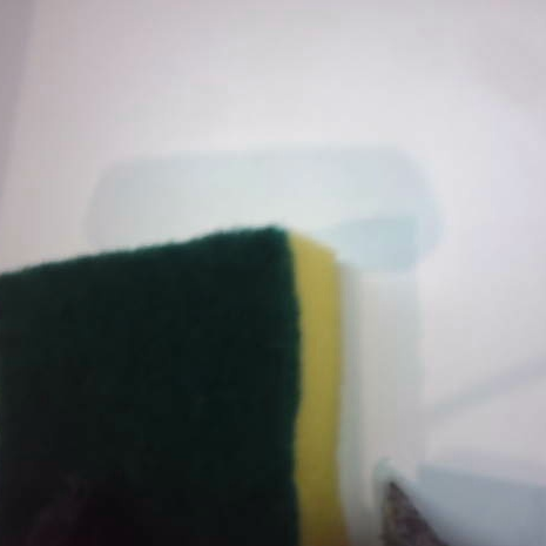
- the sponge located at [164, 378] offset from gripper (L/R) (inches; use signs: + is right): -0.5
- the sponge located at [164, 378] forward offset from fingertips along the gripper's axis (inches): 0.3
